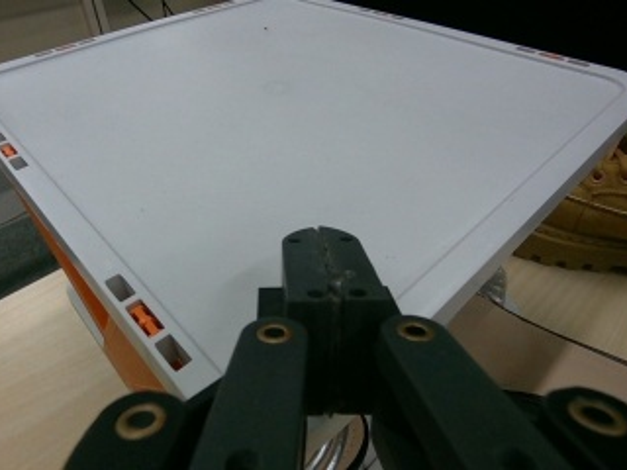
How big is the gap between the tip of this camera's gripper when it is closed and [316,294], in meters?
0.04

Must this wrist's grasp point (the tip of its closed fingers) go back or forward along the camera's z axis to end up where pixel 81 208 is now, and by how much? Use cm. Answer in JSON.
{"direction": "forward", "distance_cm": 2.0}

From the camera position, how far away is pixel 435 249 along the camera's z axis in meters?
0.11

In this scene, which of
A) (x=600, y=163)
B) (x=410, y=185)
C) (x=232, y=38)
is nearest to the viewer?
(x=410, y=185)

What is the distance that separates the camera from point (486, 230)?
110 millimetres

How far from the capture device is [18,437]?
0.792 feet

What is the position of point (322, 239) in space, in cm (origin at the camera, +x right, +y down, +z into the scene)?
(0.2, 0.1, 9.9)

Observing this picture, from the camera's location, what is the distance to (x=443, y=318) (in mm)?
94

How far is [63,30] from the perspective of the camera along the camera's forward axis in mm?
1211

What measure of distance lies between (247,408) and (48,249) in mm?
1431

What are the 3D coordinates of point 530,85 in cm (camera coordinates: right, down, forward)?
(10.0, -7.0, 20.5)

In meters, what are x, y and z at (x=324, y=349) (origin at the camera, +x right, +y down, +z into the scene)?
(0.002, 0.021, 0.078)

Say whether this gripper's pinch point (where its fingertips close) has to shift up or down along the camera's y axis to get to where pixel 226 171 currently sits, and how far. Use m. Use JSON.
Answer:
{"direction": "up", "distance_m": 0.031}

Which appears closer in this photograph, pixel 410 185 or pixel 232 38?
pixel 410 185

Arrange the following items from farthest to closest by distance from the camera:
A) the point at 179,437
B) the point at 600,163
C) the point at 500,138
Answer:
the point at 600,163, the point at 500,138, the point at 179,437

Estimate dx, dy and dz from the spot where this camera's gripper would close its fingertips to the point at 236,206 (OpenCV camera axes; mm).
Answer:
(-26, -16, 16)

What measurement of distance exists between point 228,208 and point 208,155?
42 millimetres

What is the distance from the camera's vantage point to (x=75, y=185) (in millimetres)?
145

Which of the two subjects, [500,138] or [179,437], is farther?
[500,138]

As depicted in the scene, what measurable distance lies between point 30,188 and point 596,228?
0.36 m

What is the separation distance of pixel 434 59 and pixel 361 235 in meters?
0.16

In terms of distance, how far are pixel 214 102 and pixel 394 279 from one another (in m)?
0.14

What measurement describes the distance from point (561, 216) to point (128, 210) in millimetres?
316

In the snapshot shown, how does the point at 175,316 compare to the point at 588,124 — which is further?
the point at 588,124

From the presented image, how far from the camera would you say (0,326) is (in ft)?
0.98

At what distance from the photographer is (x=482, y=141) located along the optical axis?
170 millimetres

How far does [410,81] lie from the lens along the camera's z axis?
0.21 m
